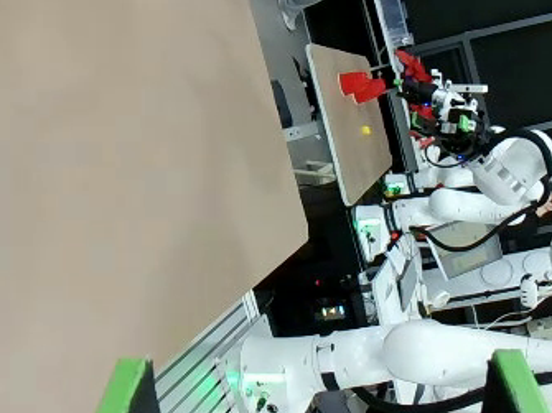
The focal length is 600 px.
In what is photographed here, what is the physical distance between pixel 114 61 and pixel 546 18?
10.904 feet

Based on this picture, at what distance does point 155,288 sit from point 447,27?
10.761 feet

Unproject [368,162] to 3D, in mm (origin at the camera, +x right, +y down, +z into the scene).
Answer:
(425, -206, 2737)

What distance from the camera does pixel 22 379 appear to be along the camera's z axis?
464mm

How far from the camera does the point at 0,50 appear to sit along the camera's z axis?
515 millimetres

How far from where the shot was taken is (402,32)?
328.6 cm

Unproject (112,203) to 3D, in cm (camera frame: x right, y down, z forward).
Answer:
(-18.1, -0.3, 64.5)

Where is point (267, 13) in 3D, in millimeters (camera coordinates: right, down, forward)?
(-52, -987, 2962)

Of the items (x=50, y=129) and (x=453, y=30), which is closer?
(x=50, y=129)

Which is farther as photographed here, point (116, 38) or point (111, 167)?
point (116, 38)

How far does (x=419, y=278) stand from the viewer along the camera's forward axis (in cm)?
310.2

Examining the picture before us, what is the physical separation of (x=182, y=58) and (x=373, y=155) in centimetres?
210.9

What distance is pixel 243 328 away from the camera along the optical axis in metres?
1.171

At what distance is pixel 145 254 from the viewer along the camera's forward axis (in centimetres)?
68.4

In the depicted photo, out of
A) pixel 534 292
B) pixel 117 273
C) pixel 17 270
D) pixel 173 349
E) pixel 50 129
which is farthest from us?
pixel 534 292

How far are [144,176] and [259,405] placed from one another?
583mm

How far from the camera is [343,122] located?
2451mm

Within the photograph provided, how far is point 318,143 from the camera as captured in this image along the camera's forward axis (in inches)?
108.80

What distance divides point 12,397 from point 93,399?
10.5 centimetres

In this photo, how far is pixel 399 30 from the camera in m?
3.283

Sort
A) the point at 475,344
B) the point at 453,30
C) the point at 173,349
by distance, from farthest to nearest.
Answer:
1. the point at 453,30
2. the point at 475,344
3. the point at 173,349

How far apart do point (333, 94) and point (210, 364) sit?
5.260 ft

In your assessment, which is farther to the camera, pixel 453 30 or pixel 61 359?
pixel 453 30
